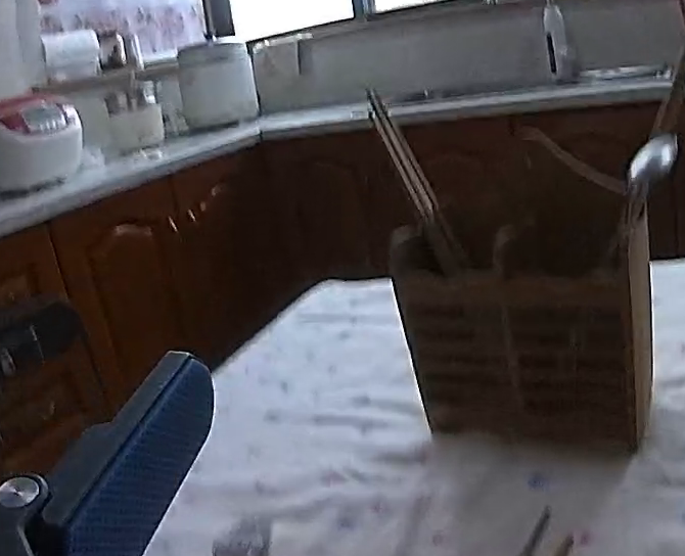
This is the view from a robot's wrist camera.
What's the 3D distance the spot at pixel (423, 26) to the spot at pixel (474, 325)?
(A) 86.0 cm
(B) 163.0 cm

(B)

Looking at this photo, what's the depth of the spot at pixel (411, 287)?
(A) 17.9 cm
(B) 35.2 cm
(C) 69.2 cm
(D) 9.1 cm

(B)

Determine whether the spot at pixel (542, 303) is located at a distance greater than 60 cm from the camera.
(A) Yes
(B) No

(B)

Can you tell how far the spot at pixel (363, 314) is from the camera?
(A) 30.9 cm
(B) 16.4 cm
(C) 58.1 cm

(C)

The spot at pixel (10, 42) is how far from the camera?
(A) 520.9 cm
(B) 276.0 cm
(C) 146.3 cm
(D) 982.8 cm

(C)

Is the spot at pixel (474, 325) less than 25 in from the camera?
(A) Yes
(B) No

(A)

